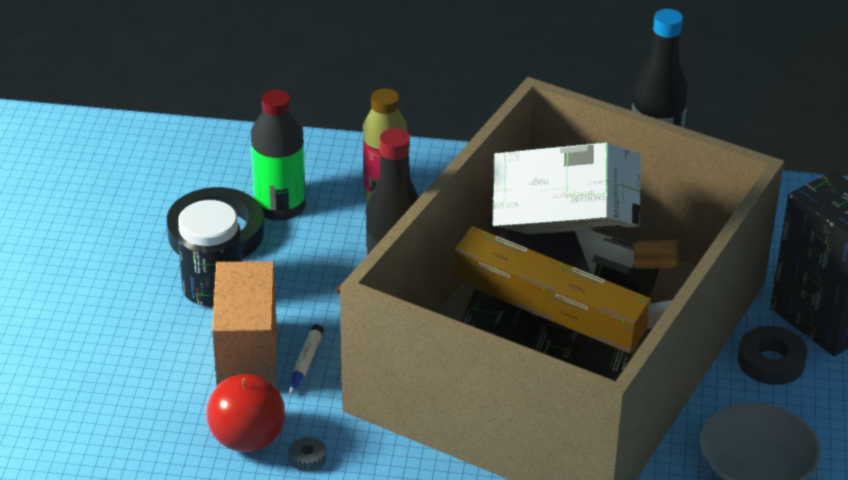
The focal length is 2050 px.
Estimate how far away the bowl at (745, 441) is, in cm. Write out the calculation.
Physical span ~ 11.6 cm
Endpoints: (700, 441), (818, 441)
Apparent span = 818 - 700 = 118 px
Distance from the camera = focal length * physical span / apparent span = 2050 * 11.6 / 118 = 201.5 cm
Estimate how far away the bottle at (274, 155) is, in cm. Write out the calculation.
Physical span ~ 5.6 cm
Endpoints: (252, 156), (303, 154)
Apparent span = sqrt((303 - 252)**2 + (156 - 154)**2) = 51 px
Distance from the camera = focal length * physical span / apparent span = 2050 * 5.6 / 51 = 225.1 cm
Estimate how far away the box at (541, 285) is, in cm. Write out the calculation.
Physical span ~ 20.9 cm
Endpoints: (454, 250), (646, 328)
Apparent span = sqrt((646 - 454)**2 + (328 - 250)**2) = 207 px
Distance from the camera = focal length * physical span / apparent span = 2050 * 20.9 / 207 = 207.0 cm
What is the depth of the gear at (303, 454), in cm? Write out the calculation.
Physical span ~ 3.6 cm
Endpoints: (289, 454), (326, 454)
Apparent span = 326 - 289 = 37 px
Distance from the camera = focal length * physical span / apparent span = 2050 * 3.6 / 37 = 199.5 cm
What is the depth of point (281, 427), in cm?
202.7
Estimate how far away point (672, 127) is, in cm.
218.0
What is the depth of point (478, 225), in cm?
222.6
